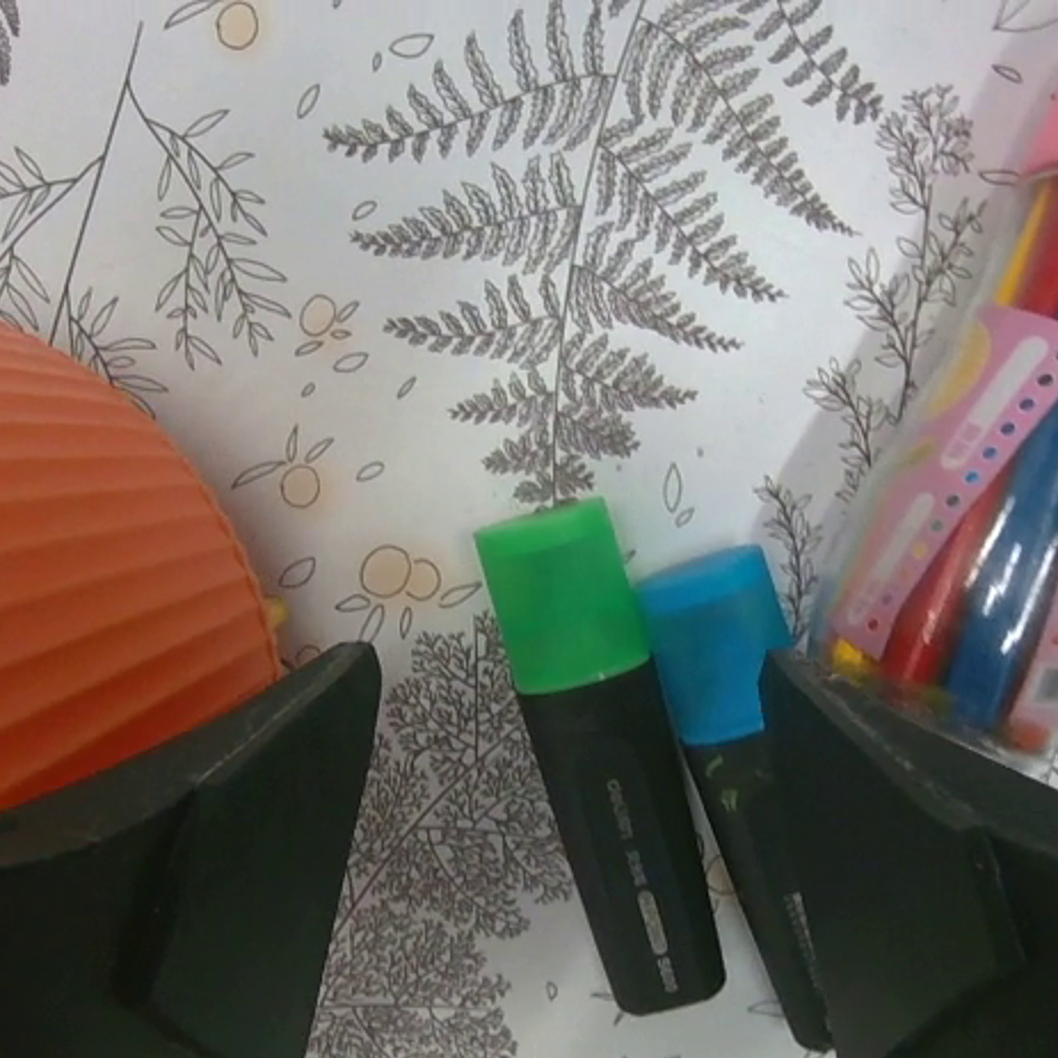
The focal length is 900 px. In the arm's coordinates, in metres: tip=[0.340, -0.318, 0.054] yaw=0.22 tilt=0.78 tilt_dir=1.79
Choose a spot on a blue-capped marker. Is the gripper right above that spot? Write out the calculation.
Blue-capped marker: pixel (714, 611)
Going straight down, the gripper lands at: (569, 644)
Offset right in the picture ≈ 0.027 m
Offset up in the picture ≈ 0.006 m
Picture right, in the arm's axes = (cos(yaw), sin(yaw)) = (cos(0.22), sin(0.22)) = (0.976, 0.218)
Picture up, in the arm's axes = (-sin(yaw), cos(yaw)) = (-0.218, 0.976)
Move = offset right · picture right + offset up · picture up = 0.027 · (0.976, 0.218) + 0.006 · (-0.218, 0.976) = (0.025, 0.012) m
Target = tip + move = (0.340, -0.318) + (0.025, 0.012) = (0.365, -0.306) m
Length of the move = √(0.025² + 0.012²) = 0.028 m
Lined up (within 0.02 m)? 0.028 ≥ 0.02, so no
